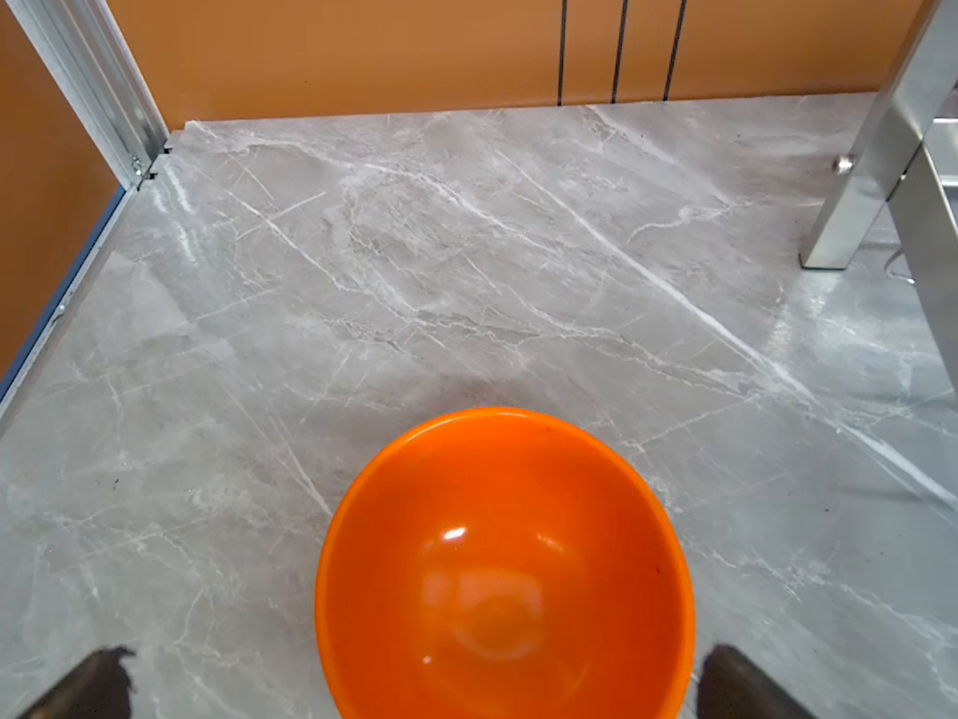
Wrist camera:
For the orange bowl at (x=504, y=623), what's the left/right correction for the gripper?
right 30 millimeters
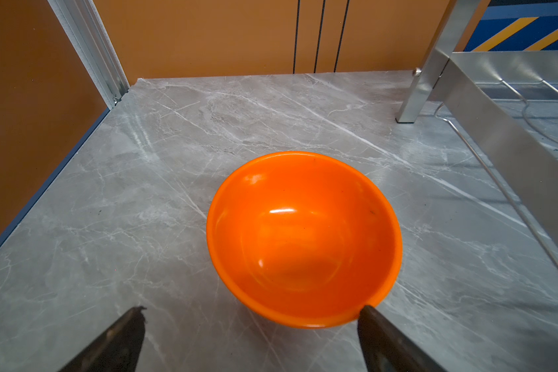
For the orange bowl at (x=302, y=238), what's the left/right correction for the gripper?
right 36 millimeters
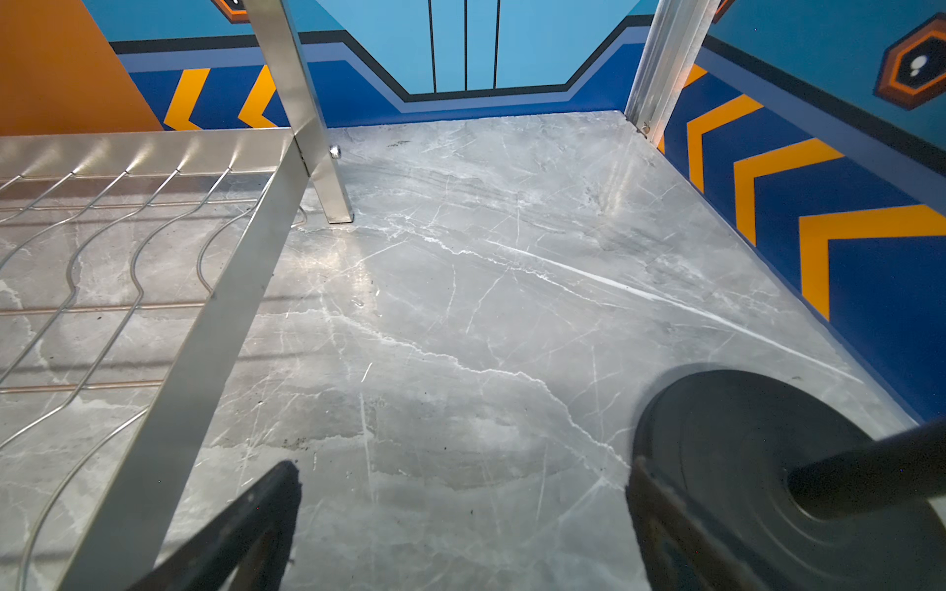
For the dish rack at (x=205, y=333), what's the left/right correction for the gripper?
left 108 millimeters
